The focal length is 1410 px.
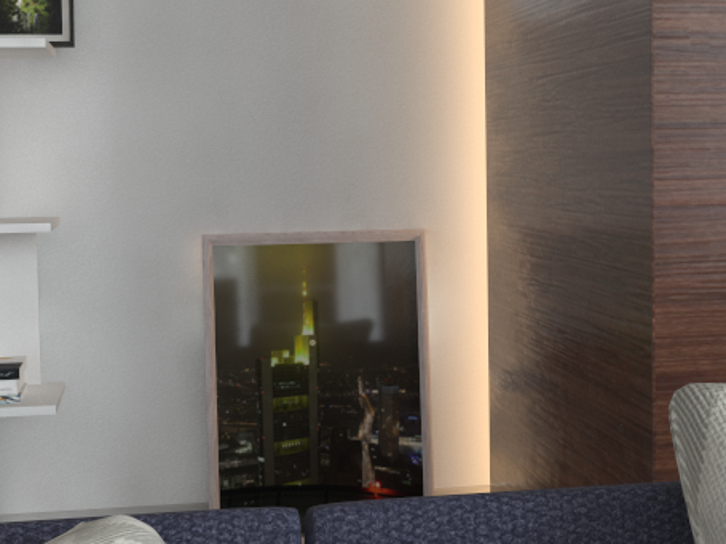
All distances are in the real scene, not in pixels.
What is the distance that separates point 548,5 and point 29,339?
4.34 feet

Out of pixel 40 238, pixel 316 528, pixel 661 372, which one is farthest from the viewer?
pixel 40 238

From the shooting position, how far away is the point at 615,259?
7.33ft

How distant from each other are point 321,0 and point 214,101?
1.07 ft

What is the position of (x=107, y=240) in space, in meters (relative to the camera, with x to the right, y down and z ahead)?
(-0.55, -0.07, 3.09)

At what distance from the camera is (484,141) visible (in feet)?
10.5

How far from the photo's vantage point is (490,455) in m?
3.13

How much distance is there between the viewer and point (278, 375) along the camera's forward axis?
314 centimetres

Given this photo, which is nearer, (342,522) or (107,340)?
(342,522)

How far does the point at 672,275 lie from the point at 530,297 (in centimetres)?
69

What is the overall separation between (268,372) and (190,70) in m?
0.68

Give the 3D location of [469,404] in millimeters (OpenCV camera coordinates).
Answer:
(247, 304, 3246)

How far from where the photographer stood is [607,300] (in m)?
2.28

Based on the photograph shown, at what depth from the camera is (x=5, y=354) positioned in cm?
305

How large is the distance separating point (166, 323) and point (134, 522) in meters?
2.15

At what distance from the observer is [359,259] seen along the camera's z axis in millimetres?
3170

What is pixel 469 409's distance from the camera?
3246 millimetres

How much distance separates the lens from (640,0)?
2.07 m

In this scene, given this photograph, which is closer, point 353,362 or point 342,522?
point 342,522

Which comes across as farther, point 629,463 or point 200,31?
point 200,31

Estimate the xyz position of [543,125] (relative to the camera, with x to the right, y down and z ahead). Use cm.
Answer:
(34, -27, 262)

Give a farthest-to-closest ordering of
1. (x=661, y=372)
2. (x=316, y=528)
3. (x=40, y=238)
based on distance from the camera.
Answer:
1. (x=40, y=238)
2. (x=661, y=372)
3. (x=316, y=528)

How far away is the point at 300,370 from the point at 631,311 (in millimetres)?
1134
